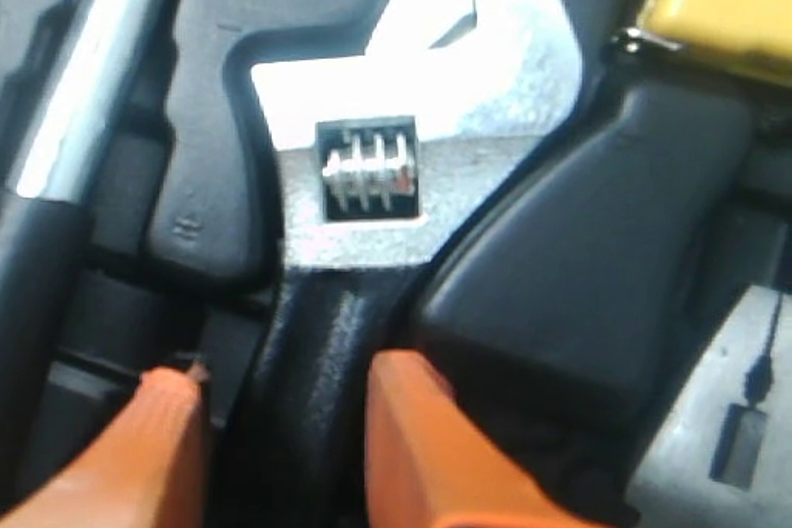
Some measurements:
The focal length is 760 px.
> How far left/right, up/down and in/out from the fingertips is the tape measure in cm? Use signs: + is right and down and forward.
(+6.1, -6.1, +1.2)
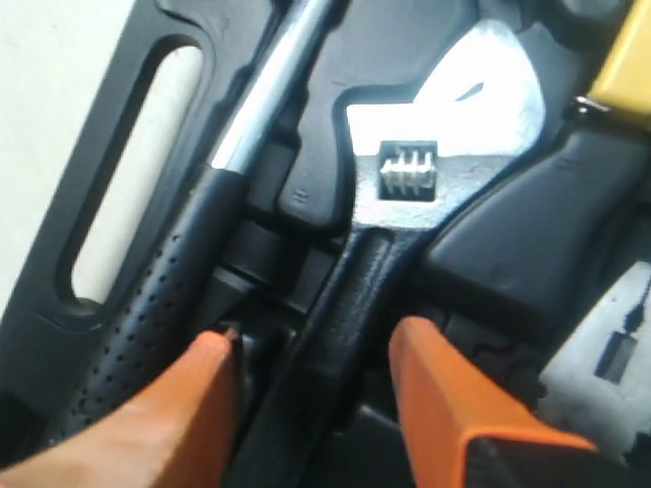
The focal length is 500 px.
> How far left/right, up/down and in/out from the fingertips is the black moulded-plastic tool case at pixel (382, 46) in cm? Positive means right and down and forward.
(+1.8, -6.9, +4.8)
